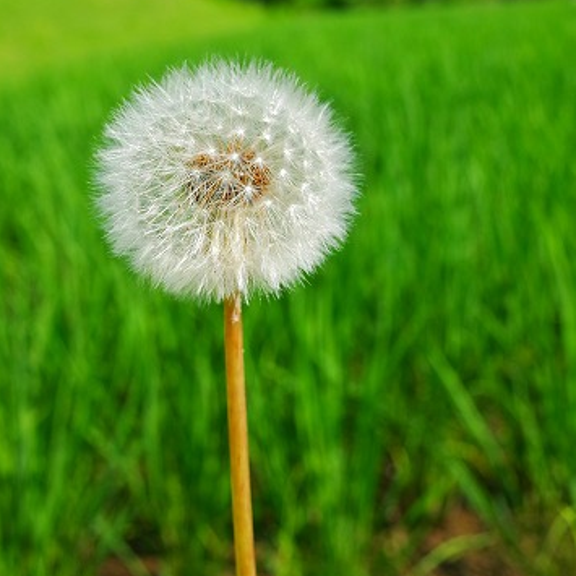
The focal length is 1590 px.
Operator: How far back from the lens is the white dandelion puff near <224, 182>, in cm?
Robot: Approx. 28.0 cm
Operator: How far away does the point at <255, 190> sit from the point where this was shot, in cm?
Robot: Approx. 28.0 cm
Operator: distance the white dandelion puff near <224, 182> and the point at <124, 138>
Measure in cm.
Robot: Approx. 1.9 cm
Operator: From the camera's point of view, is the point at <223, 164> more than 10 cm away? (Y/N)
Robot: Y
